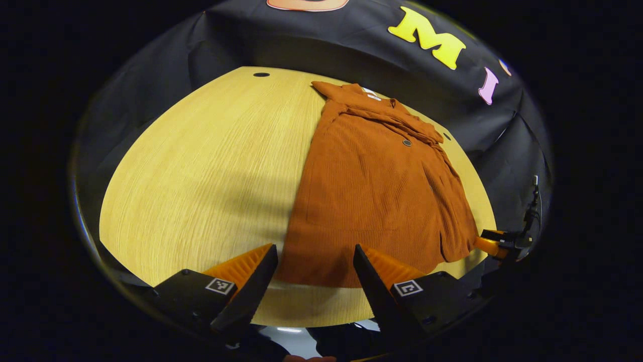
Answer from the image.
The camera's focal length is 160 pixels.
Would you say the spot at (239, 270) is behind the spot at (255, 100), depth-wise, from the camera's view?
no
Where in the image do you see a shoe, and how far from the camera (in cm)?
not in this picture
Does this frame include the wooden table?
yes
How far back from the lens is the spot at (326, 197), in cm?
18.2
